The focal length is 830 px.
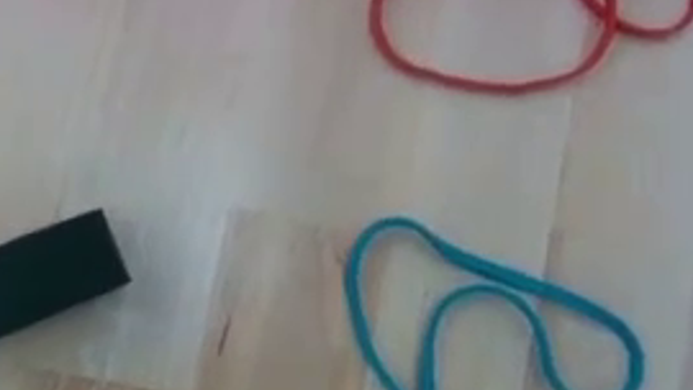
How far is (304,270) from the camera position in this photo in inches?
8.36

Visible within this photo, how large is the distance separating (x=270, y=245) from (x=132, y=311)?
0.039m

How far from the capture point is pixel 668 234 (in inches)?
9.65

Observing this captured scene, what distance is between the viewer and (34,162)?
0.195m

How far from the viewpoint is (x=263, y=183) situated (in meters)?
0.212

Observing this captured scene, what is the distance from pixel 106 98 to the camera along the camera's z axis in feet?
0.665

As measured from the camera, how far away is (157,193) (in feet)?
0.668

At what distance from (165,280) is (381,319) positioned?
0.057 metres

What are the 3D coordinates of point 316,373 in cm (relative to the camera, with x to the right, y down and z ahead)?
(-0.8, 4.5, 21.0)

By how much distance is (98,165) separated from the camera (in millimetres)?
200

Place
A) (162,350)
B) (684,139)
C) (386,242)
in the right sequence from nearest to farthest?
(162,350) → (386,242) → (684,139)

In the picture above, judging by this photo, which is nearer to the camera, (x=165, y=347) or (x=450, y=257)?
(x=165, y=347)

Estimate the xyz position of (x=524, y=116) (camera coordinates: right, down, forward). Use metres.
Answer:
(0.047, -0.020, 0.236)

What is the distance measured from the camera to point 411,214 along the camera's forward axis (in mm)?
223

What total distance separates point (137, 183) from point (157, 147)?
0.010 metres

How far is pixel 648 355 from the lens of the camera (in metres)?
0.239

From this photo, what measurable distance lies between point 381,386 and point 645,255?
0.084 metres

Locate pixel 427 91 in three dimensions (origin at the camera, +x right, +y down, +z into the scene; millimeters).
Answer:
(20, -27, 228)

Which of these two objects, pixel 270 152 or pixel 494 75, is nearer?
pixel 270 152

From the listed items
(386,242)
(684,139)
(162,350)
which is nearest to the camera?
(162,350)

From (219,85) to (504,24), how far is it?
0.080m
